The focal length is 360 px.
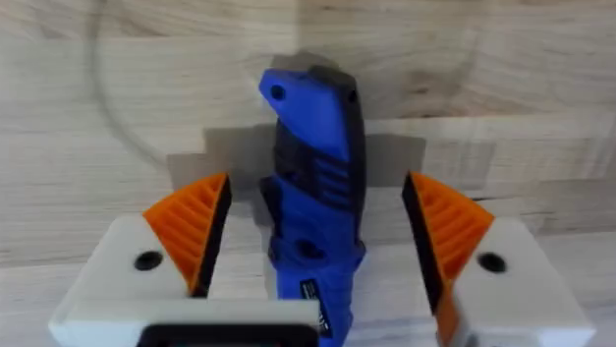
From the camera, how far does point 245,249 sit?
23.7 centimetres

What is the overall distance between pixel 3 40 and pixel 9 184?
80 mm

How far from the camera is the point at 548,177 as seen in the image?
0.226 meters

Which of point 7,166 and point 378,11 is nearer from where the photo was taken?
point 378,11

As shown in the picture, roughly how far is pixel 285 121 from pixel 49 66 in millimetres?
117

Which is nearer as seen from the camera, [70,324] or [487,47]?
[70,324]

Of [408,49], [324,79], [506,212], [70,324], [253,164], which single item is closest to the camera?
[70,324]

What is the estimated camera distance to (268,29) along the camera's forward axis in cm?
17.0

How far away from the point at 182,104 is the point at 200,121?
0.041 feet

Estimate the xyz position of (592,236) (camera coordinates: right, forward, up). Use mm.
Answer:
(204, 255, -45)

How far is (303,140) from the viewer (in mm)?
161

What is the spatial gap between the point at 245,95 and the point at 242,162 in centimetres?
3.9

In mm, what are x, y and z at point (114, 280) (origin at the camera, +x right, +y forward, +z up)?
(-61, 114, -34)

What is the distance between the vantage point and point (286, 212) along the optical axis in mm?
183

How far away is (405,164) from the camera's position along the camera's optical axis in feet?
0.698

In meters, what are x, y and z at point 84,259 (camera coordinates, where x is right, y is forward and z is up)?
(-0.142, 0.231, -0.055)

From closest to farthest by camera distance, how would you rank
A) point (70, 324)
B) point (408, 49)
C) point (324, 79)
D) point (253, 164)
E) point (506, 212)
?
1. point (70, 324)
2. point (324, 79)
3. point (408, 49)
4. point (253, 164)
5. point (506, 212)

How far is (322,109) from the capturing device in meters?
0.154

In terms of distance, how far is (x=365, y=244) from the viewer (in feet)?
0.795

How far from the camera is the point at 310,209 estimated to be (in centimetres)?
17.8

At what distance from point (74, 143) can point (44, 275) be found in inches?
4.13

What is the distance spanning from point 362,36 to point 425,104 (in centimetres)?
5.2
